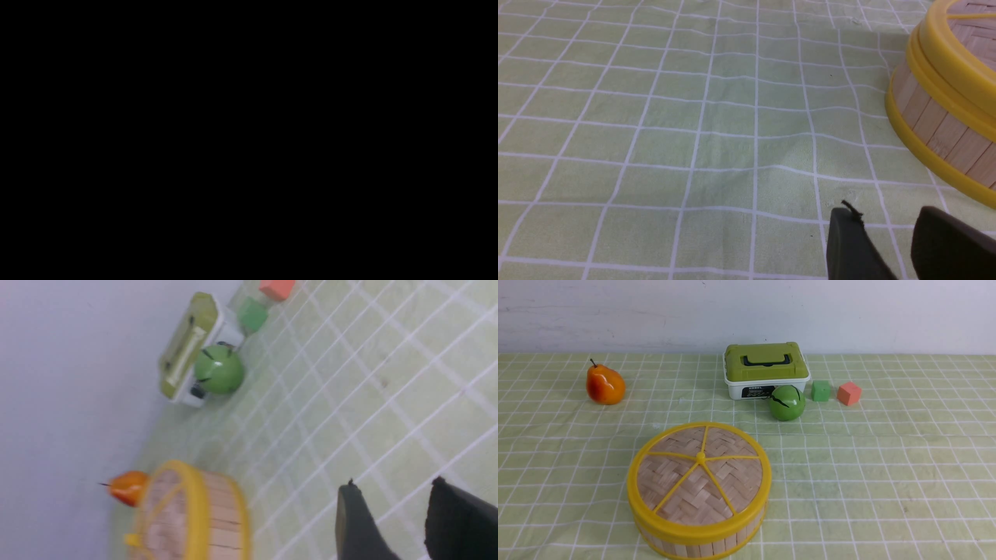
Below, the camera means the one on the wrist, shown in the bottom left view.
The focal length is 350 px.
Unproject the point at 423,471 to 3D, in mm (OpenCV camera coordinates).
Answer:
(119, 32, 252)

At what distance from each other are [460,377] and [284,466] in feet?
0.662

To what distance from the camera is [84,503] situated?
38.96 inches

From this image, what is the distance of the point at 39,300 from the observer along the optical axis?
0.713 meters

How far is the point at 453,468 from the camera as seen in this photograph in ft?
0.770

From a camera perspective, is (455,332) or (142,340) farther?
(142,340)

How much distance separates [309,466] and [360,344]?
13.4cm

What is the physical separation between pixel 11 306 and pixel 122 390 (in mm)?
274

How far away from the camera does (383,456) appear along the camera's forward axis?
286 millimetres

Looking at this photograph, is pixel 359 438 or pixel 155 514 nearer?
pixel 359 438

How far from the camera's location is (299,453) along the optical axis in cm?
38.2

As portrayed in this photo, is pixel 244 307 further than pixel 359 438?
Yes

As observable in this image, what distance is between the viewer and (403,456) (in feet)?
0.888

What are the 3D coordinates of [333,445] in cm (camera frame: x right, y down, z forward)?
(7.4, 1.8, 34.0)

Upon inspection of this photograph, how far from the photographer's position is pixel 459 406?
24.6cm

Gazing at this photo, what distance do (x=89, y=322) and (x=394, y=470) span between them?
720 mm

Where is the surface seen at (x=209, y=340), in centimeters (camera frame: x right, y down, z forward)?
(-8.1, -14.8, 61.0)

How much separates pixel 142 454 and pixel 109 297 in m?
0.410

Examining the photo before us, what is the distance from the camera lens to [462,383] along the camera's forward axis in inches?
9.85

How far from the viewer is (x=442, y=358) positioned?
0.894ft

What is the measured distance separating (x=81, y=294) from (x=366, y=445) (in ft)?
2.242

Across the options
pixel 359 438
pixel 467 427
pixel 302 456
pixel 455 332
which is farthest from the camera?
pixel 302 456

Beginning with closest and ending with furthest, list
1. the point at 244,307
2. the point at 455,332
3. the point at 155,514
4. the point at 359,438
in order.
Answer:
the point at 455,332 → the point at 359,438 → the point at 155,514 → the point at 244,307
